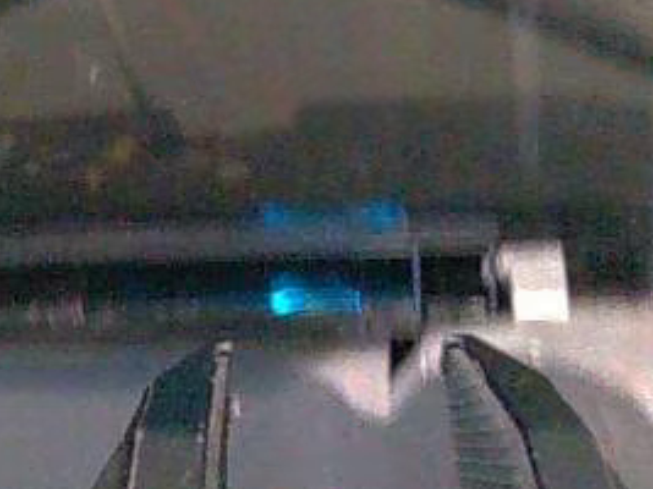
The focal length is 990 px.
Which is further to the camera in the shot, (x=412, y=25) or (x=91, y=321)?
(x=91, y=321)

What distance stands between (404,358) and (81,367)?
0.101 m

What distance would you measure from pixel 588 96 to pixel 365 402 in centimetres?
10.1

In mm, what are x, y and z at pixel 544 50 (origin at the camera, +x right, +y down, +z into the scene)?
(54, -49, 254)

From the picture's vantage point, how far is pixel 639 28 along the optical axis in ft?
0.806

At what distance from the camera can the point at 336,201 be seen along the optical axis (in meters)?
0.290

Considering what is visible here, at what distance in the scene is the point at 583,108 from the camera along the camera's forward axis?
260mm

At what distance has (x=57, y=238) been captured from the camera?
299mm

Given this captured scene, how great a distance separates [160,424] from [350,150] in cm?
19.7

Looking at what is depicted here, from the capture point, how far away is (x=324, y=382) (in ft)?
0.932

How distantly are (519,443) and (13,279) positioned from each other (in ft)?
0.818

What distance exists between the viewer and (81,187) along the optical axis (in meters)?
0.302

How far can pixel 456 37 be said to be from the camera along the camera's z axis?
0.843ft

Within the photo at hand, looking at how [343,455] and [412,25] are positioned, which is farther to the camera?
[343,455]

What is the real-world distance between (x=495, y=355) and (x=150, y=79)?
196 mm

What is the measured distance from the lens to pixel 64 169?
0.983 feet

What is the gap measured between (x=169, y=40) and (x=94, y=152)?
4.6cm

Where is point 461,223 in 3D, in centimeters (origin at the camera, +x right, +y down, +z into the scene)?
(3.7, -0.6, 28.0)

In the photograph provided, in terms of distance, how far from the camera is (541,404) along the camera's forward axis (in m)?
0.093

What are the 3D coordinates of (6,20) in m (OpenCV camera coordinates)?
(-0.092, -0.064, 0.276)
